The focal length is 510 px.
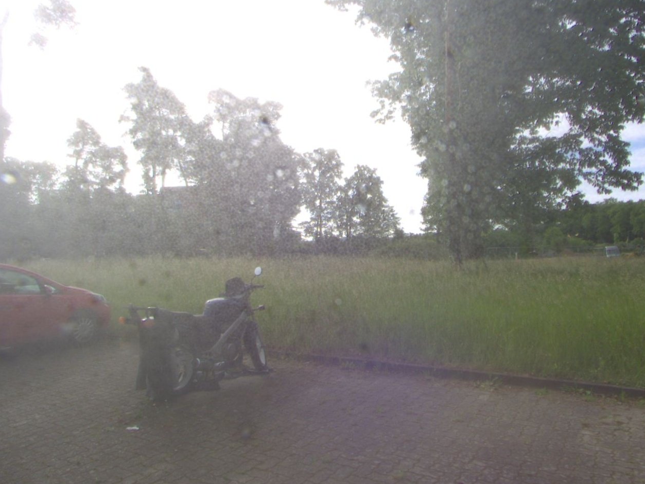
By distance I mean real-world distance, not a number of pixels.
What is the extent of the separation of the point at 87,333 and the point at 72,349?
1.17ft

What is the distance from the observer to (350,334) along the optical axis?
7.32 m

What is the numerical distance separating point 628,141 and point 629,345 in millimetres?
21261

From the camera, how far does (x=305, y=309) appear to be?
7.82 metres

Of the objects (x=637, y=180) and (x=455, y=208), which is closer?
(x=455, y=208)

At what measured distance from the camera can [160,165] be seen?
58.8 meters

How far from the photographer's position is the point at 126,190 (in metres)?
74.3

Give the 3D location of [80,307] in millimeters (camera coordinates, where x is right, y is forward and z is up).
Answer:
(-4011, 8344, -1042)

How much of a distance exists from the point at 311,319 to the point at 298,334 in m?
0.31

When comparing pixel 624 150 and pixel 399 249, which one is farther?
pixel 399 249

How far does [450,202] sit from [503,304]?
18344 mm

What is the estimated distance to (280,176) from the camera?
58.1 metres

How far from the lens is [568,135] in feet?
84.2

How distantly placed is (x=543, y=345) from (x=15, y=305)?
7.34 m

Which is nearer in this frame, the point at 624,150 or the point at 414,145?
the point at 624,150

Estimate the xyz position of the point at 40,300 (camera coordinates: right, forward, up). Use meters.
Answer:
(-4.35, 7.79, -0.88)

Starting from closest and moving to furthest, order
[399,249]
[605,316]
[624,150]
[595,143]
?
[605,316]
[624,150]
[595,143]
[399,249]

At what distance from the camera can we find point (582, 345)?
237 inches

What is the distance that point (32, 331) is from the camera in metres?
7.65

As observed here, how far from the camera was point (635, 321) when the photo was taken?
6211mm

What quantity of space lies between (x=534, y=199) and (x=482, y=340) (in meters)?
22.9

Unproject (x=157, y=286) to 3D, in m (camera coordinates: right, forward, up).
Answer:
(-3.29, 10.04, -0.85)

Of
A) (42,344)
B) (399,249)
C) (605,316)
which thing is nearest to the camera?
(605,316)
